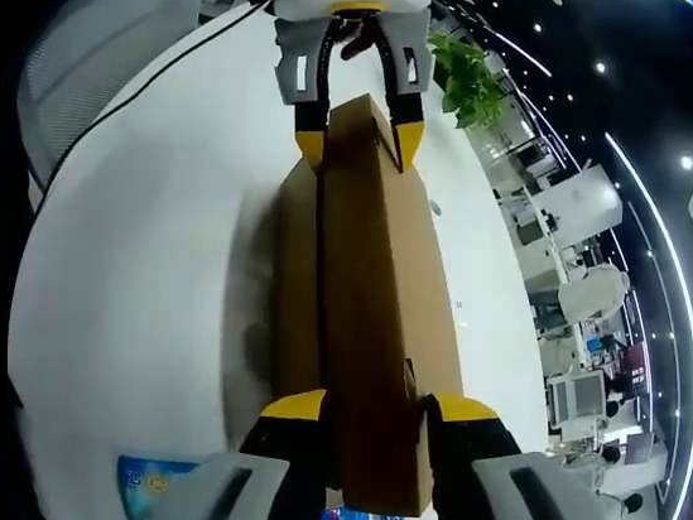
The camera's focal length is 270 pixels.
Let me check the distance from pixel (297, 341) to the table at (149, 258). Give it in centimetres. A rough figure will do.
14 cm
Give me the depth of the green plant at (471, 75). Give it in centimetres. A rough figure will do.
57 cm
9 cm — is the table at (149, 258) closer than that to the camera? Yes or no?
no
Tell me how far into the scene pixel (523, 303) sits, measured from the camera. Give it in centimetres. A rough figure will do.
73 cm
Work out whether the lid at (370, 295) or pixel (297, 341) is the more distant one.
pixel (297, 341)
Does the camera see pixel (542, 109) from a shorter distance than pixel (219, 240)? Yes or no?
no
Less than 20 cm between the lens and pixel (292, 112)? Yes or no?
no
